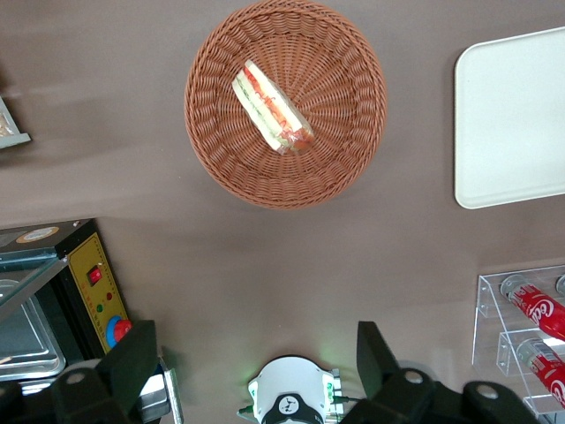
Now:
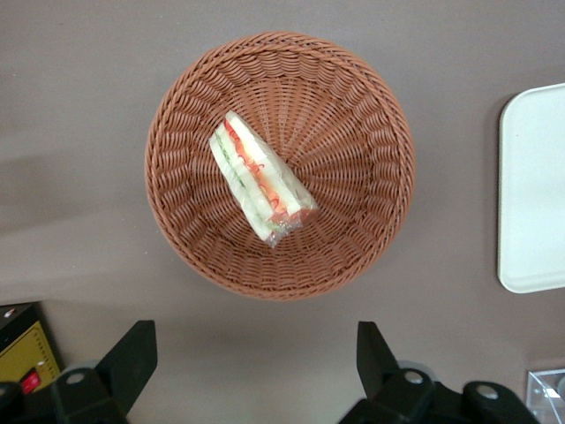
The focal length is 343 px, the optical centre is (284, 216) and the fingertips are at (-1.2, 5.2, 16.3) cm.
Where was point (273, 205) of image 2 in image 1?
[282, 125]
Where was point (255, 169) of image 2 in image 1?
[268, 101]
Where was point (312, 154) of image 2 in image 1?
[310, 94]
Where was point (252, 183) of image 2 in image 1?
[266, 111]
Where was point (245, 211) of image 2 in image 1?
[262, 132]
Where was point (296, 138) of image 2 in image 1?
[298, 81]
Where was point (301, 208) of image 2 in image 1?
[302, 127]
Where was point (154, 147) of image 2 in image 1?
[192, 86]
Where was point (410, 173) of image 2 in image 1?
[383, 108]
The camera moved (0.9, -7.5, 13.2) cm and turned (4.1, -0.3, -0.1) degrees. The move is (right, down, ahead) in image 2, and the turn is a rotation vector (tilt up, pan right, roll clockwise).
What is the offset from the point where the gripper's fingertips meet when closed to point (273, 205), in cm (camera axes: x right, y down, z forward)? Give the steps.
Same point in image 1: (282, 125)
Lens distortion: small
Corrected for the turn = (282, 125) rotated by (-4.1, 0.3, 0.1) degrees = (284, 151)
Shift in y = 151 - 205 = -54 px
Pixels from centre = 151 - 216 = -65 px
Depth = (focal length · move down - pixels from centre · move ahead) / shift = (343 · (-7.5) - (-65) · 13.2) / (-54) = (-2572.5 - (-858)) / (-54) = -1714.5 / (-54) = 31.8 cm
Right of the camera = (x - centre x) · depth / focal length = (273 - 284) · 31.8 / 343 = -1.0 cm
Down from the camera = (y - centre y) · depth / focal length = (205 - 216) · 31.8 / 343 = -1.0 cm
From the fingertips = (right, down, depth) - fingertips = (-1.0, -1.0, 31.8) - (-1.2, 5.2, 16.3) = (0.2, -6.2, 15.5) cm
Is that point where the fingertips would close? no
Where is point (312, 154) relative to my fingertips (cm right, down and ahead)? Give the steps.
Same point in image 1: (310, 94)
Lens distortion: small
Corrected for the turn = (310, 94) rotated by (-4.1, 0.3, 0.1) degrees = (311, 121)
Shift in y = 121 - 154 = -33 px
Pixels from centre = 121 - 216 = -95 px
Depth = (focal length · move down - pixels from centre · move ahead) / shift = (343 · (-7.5) - (-95) · 13.2) / (-33) = (-2572.5 - (-1254)) / (-33) = -1318.5 / (-33) = 40.0 cm
Right of the camera = (x - centre x) · depth / focal length = (312 - 284) · 40.0 / 343 = 3.3 cm
Down from the camera = (y - centre y) · depth / focal length = (154 - 216) · 40.0 / 343 = -7.2 cm
From the fingertips = (right, down, depth) - fingertips = (3.3, -7.2, 40.0) - (-1.2, 5.2, 16.3) = (4.5, -12.4, 23.7) cm
Is that point where the fingertips would close? no
